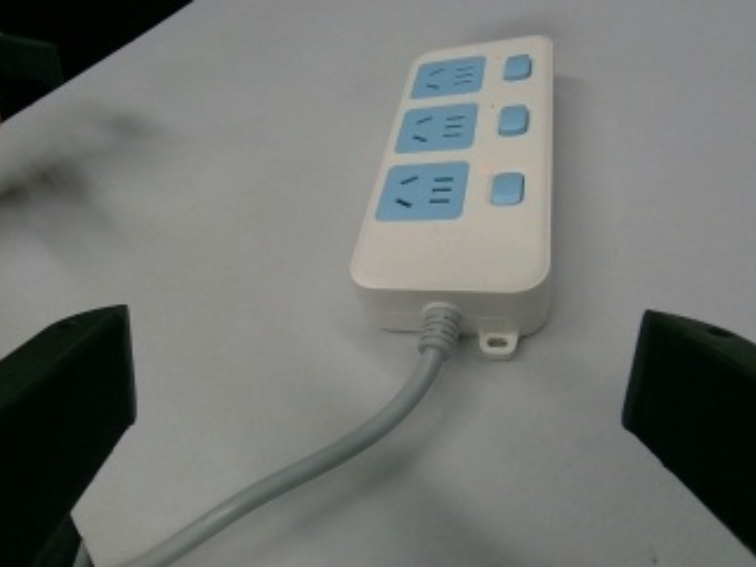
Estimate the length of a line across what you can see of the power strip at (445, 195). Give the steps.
Actual span ≈ 6.9 cm
Endpoints: (371, 194), (548, 197)
Apparent span = √((548 - 371)² + (197 - 194)²) = 177 px
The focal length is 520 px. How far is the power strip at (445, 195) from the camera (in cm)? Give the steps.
Distance = focal length · actual span / apparent span = 520 · 6.9 / 177 = 20.3 cm
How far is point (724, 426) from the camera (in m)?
0.068
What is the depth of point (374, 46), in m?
0.366
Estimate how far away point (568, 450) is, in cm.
15.7
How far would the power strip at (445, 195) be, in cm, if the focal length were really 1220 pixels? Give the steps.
Distance = focal length · actual span / apparent span = 1220 · 6.9 / 177 = 47.6 cm
